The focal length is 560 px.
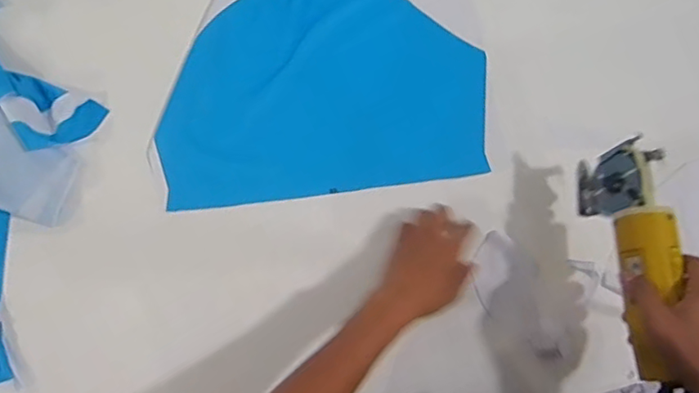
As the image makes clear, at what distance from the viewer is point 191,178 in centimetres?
68.8

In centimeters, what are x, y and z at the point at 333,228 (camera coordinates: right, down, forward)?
(-1.8, 3.7, 66.4)

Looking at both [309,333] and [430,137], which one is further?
[430,137]

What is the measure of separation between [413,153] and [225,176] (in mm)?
239

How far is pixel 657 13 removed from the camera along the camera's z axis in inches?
42.56

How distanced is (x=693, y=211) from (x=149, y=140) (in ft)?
3.599

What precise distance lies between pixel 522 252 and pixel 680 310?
0.654ft

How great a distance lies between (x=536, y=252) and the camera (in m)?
0.684

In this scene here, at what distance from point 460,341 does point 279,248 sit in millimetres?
238

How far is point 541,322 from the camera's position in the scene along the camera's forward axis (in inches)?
26.02

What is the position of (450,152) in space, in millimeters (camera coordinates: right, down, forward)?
(130, -57, 719)

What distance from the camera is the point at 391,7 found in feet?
2.417

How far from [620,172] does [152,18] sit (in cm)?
60.5

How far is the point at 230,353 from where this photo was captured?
2.176 ft

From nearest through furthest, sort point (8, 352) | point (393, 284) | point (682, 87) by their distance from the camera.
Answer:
point (393, 284)
point (8, 352)
point (682, 87)

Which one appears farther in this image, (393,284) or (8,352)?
(8,352)

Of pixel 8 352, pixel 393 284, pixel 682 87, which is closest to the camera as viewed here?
pixel 393 284

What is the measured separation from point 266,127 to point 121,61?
198 millimetres

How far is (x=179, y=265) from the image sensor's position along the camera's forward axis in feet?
2.223

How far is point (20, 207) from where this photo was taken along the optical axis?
0.662 metres

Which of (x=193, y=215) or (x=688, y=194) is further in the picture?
(x=688, y=194)

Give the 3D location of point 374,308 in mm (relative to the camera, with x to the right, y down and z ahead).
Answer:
(25, 111, 560)

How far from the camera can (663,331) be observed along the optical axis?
0.503 metres
